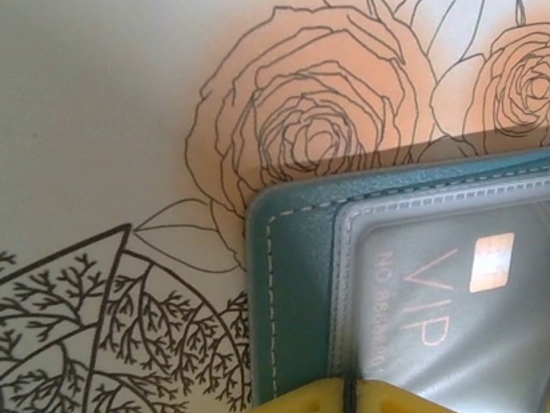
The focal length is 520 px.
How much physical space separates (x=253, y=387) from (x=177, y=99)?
0.160ft

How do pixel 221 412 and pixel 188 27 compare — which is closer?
pixel 188 27

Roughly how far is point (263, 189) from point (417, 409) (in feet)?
0.131

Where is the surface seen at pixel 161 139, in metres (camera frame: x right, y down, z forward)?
(-0.014, -0.008, 0.067)

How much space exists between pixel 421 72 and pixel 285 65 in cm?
2.3

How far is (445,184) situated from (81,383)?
6.2cm

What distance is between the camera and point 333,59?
72 millimetres

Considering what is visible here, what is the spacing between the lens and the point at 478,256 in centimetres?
8.9

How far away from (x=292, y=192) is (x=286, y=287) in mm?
15

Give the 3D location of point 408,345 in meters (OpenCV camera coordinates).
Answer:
(0.024, 0.025, 0.090)

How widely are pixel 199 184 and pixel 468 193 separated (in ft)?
0.144

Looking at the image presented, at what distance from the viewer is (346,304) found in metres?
0.083

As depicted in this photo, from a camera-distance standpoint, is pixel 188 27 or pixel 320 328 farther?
pixel 320 328

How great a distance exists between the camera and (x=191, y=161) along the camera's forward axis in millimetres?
69

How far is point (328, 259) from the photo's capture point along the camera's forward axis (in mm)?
79

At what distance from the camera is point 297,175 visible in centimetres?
7.7

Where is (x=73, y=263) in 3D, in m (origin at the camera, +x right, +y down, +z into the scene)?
(-0.025, 0.007, 0.069)

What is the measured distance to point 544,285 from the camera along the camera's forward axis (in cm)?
9.7

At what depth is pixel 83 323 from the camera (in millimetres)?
72

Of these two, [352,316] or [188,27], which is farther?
[352,316]

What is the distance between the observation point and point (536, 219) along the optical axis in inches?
3.57
